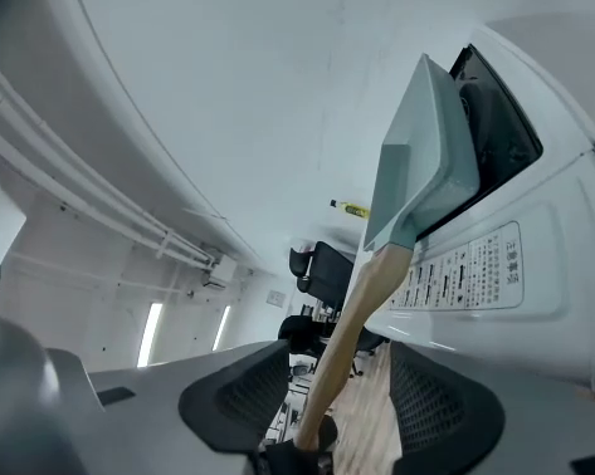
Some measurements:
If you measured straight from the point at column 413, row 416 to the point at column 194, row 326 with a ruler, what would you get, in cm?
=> 583.2 centimetres
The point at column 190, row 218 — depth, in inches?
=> 112.9 inches
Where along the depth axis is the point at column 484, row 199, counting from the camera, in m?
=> 0.082 metres
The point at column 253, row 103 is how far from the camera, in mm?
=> 684 millimetres
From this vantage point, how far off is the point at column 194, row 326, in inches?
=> 181.8 inches
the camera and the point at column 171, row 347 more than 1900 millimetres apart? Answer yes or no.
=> Yes
